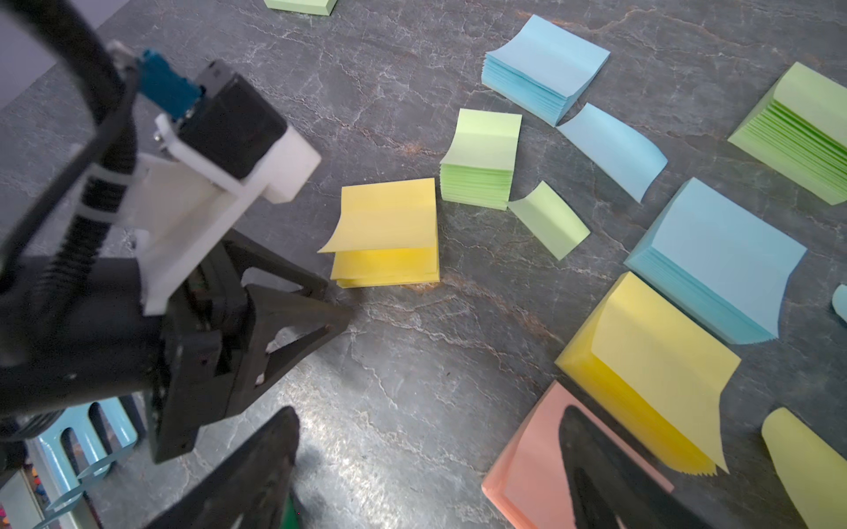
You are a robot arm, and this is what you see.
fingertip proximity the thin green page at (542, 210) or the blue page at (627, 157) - The thin green page.
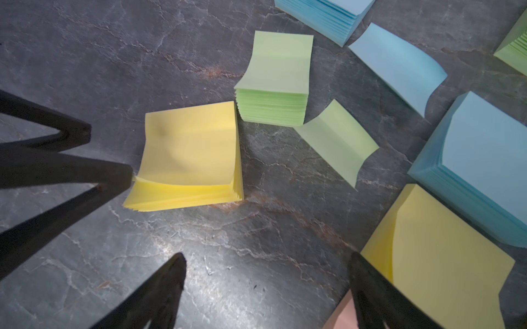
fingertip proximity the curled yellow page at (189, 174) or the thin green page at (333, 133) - The curled yellow page.
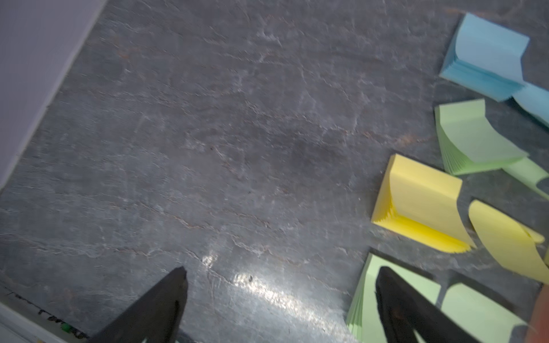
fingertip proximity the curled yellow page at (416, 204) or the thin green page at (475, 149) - The curled yellow page.
